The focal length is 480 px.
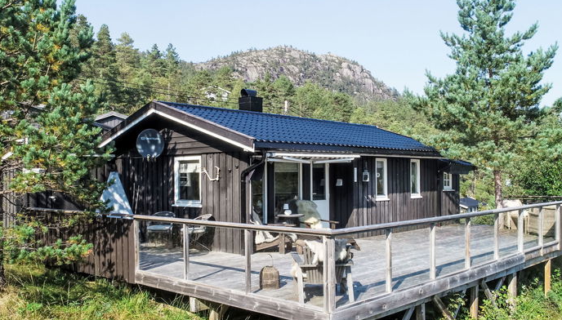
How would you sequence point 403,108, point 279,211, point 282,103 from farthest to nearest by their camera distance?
1. point 403,108
2. point 282,103
3. point 279,211

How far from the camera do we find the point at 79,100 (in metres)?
7.07

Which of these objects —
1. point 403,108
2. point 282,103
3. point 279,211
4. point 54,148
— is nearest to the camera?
point 54,148

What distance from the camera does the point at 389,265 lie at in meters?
6.15

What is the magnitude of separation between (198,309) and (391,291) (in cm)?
278

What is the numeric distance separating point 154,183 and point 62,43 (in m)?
4.33

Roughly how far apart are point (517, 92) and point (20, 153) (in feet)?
39.7

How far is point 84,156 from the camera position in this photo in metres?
7.55

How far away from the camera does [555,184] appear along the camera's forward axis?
1883 centimetres

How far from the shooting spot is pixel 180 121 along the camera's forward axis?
981 centimetres

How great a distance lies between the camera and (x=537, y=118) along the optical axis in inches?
550

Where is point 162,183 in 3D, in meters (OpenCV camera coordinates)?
(-2.63, 0.52, 10.74)

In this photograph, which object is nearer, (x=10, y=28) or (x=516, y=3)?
(x=10, y=28)

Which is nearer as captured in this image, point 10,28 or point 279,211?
point 10,28

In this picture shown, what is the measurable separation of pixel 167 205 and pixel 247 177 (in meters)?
2.55

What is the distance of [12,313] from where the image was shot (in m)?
7.06

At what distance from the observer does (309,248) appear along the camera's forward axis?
5669 millimetres

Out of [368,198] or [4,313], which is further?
[368,198]

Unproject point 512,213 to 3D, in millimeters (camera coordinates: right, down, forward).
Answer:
(5844, 1350, 12174)

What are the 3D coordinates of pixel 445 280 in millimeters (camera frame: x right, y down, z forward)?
(2485, 1819, 7282)

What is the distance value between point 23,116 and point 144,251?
283cm

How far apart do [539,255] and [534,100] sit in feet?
16.2

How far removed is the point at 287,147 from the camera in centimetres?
954
